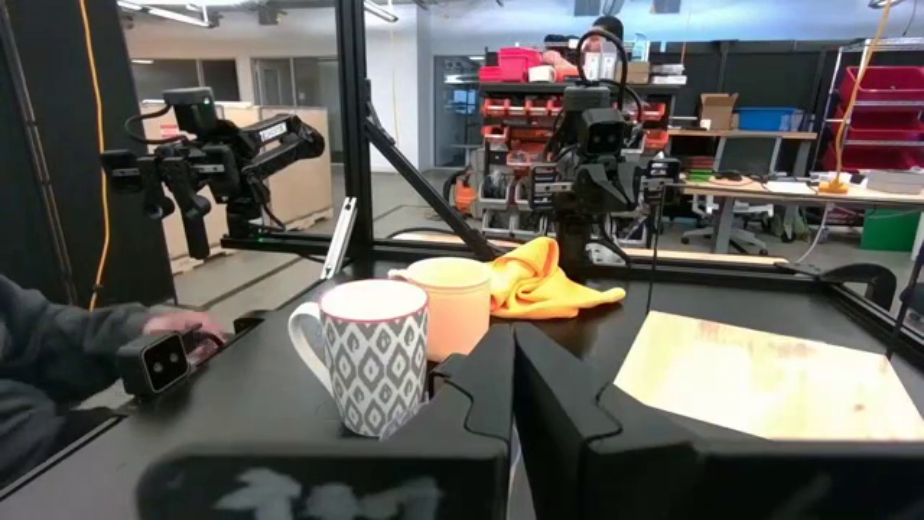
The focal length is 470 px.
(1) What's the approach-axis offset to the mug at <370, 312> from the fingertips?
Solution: ~210 mm
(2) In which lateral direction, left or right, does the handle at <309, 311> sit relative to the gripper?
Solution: left
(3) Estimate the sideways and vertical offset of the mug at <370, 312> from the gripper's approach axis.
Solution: 78 mm left, then 98 mm down
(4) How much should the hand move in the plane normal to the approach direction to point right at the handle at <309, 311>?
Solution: 131 mm left, then 109 mm down
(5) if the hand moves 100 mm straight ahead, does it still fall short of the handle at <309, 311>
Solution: yep
